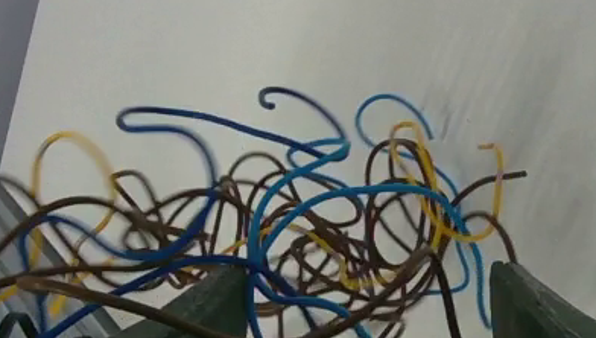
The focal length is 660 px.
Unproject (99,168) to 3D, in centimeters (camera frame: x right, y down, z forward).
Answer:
(-12.7, 0.0, 44.4)

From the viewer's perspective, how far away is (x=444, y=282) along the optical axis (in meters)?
0.252

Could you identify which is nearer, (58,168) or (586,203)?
(586,203)

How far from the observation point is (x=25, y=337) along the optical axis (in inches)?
19.16

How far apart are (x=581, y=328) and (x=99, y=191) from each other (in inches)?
15.20

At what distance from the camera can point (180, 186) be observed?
381 millimetres

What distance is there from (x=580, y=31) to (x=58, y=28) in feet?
1.249

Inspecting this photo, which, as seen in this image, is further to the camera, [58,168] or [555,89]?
[58,168]

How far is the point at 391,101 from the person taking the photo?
0.911 ft

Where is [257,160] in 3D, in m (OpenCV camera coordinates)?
(-0.019, -0.004, 0.336)

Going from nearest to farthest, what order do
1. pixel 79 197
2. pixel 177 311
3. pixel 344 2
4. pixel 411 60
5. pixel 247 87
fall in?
pixel 177 311, pixel 411 60, pixel 344 2, pixel 247 87, pixel 79 197

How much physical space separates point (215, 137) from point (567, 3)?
19.8 centimetres

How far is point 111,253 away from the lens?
0.427 m

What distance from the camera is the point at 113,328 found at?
0.425 m

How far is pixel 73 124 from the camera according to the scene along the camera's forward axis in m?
0.469

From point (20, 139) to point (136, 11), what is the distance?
171 millimetres

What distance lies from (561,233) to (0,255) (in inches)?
18.13

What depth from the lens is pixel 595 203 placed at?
21.4 centimetres

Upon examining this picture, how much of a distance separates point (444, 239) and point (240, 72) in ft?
0.492

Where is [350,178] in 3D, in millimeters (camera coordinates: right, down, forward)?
(24, 5, 292)

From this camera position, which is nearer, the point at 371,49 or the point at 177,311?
the point at 177,311

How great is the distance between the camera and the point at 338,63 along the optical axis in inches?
11.83

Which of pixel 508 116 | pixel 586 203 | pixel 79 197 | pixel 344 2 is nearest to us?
pixel 586 203
